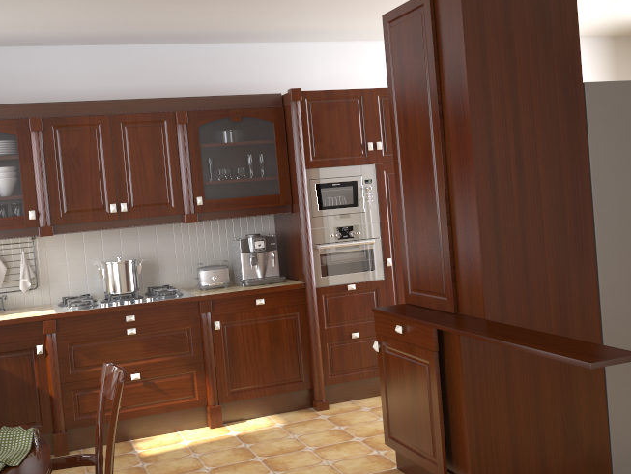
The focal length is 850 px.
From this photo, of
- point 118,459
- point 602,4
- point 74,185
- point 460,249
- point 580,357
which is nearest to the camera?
point 580,357

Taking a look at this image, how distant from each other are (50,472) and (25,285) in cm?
343

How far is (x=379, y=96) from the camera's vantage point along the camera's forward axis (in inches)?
221

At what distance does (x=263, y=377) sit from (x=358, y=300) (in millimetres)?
788

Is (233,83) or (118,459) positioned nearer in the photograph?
(118,459)

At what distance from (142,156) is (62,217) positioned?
59 centimetres

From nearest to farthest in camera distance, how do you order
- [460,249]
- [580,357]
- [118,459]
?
[580,357], [460,249], [118,459]

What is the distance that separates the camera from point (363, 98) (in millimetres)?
5563

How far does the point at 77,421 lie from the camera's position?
5.02 m

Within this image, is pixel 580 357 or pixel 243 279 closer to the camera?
pixel 580 357

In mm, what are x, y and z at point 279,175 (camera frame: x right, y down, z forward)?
(-229, -396, 5504)

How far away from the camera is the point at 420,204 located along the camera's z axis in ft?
12.8

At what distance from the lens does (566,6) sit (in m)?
3.59

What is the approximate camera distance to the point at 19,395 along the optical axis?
193 inches

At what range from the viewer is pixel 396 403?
13.0ft

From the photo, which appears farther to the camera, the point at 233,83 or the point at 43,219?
the point at 233,83

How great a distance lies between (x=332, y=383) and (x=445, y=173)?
89.3 inches

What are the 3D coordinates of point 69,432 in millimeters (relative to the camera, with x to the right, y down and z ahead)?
(-1426, 1133, 5024)

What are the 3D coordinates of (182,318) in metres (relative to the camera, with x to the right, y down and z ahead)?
(-0.80, 0.49, 5.20)

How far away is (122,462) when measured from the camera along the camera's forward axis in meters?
4.70

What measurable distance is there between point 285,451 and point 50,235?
6.03 ft

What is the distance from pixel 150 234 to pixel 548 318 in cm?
299

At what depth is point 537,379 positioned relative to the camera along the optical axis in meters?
3.58
